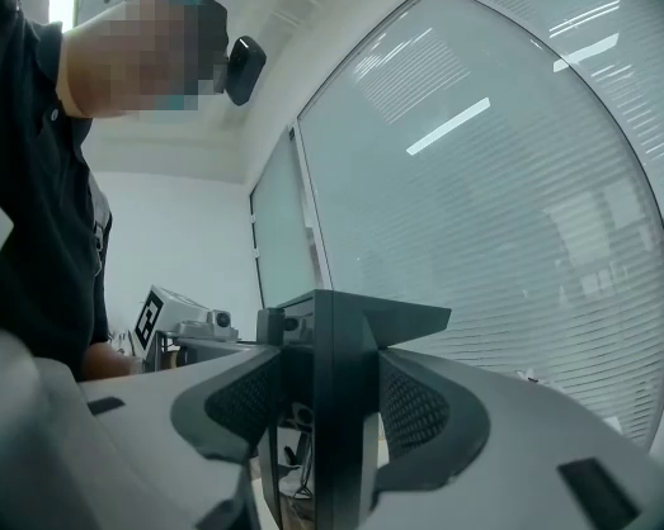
<question>Please identify which of the point at 419,218 and the point at 259,270 is nearest the camera.</question>
<answer>the point at 419,218</answer>
<question>Please identify which of the point at 296,225 and the point at 258,280 is nearest the camera.</question>
<answer>the point at 296,225</answer>
<question>Please identify which of the point at 389,140 and the point at 271,140 is nearest the camera.</question>
<answer>the point at 389,140</answer>
